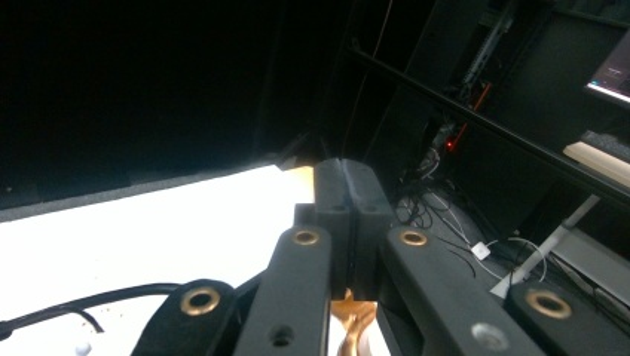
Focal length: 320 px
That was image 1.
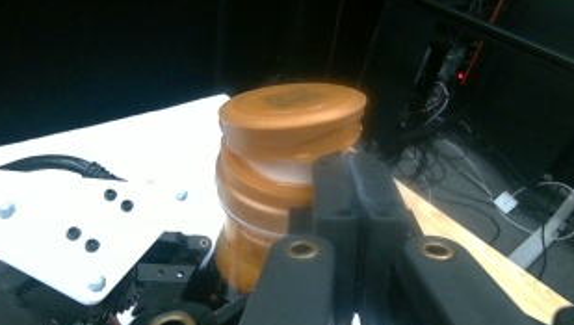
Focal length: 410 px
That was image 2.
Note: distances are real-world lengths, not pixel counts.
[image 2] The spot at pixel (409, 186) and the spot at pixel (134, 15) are 1.19 m apart.
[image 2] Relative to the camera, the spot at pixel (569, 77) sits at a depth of 0.85 m.
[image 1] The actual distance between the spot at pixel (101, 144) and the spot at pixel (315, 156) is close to 0.88 m.
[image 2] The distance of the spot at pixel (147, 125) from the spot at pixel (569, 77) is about 0.87 m.
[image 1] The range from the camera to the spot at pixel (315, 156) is 1.56 m.
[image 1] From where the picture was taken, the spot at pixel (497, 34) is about 1.64 m away.
